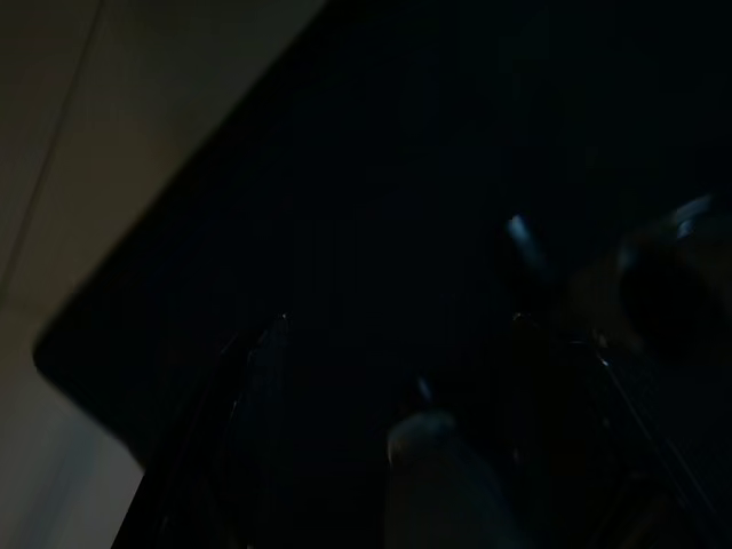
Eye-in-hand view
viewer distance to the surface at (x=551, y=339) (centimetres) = 8.6
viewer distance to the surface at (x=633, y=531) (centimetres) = 6.0
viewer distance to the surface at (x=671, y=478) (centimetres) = 6.0
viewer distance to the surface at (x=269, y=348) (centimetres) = 9.0
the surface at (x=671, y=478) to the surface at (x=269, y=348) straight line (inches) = 2.7
